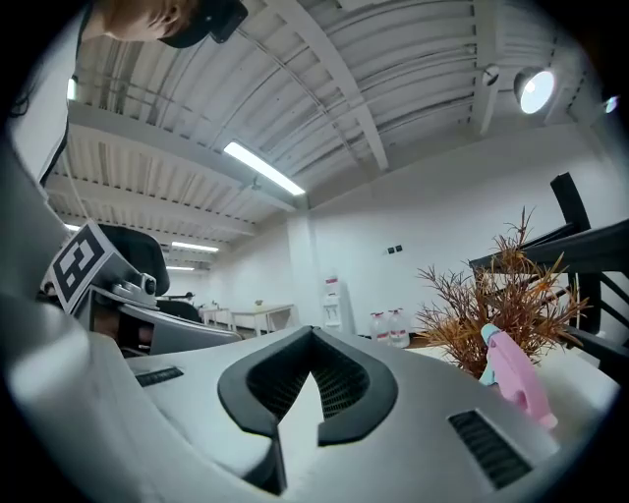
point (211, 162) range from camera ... 165.6 cm
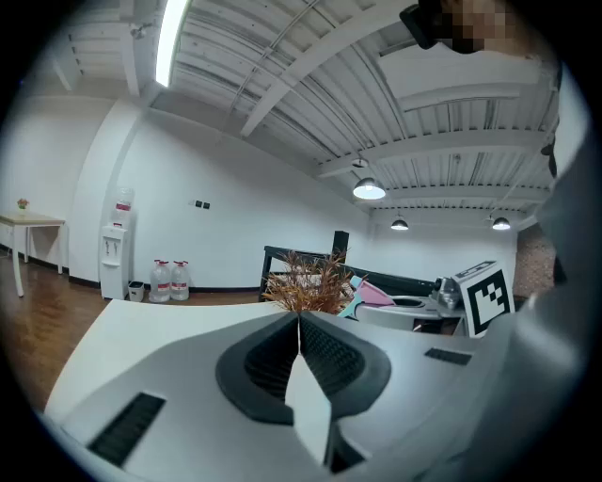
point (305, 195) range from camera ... 328.2 cm
